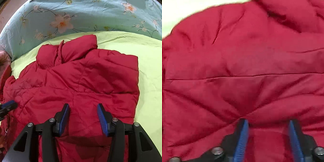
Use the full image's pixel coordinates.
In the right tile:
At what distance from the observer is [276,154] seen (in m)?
0.101

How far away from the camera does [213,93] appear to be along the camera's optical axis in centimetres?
11.4

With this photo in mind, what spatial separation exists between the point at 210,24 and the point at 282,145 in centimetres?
16.2

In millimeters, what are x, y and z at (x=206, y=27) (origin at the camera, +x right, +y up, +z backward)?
(-48, 67, -175)

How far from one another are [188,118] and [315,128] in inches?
3.98

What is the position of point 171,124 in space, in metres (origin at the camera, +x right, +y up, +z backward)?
(-0.057, -0.033, -0.102)

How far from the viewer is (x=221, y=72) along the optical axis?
0.389 ft

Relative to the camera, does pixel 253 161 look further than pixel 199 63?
No

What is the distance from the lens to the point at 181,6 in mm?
241

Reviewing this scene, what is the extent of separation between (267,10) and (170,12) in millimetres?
181

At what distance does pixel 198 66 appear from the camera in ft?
0.394

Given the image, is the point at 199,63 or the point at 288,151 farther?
the point at 199,63

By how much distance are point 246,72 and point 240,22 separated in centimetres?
10.0

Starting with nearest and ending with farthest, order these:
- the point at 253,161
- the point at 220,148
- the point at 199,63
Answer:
the point at 220,148
the point at 253,161
the point at 199,63

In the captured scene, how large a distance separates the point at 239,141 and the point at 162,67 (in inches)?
3.69

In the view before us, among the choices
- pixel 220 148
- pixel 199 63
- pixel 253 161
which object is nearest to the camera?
pixel 220 148

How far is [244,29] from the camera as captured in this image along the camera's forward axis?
179mm

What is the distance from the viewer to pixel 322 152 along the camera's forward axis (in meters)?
0.066

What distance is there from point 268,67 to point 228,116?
1.99 inches

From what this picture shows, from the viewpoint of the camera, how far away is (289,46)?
0.127 metres

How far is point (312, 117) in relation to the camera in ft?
0.340

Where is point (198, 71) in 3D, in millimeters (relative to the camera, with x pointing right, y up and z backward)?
(-38, 8, -119)
